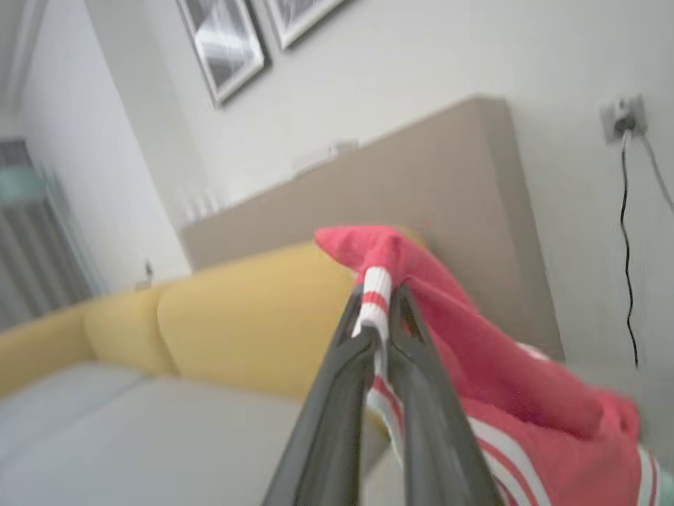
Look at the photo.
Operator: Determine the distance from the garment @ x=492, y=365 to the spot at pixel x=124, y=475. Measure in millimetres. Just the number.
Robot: 883
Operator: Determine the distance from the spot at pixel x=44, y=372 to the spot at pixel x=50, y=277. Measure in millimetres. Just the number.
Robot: 1166
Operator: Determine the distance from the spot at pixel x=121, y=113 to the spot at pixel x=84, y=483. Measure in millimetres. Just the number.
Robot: 1578
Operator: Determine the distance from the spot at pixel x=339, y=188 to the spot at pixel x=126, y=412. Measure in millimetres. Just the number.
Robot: 950
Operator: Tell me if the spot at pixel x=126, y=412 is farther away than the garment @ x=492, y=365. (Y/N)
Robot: Y
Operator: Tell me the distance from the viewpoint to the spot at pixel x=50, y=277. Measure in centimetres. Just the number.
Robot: 301.9
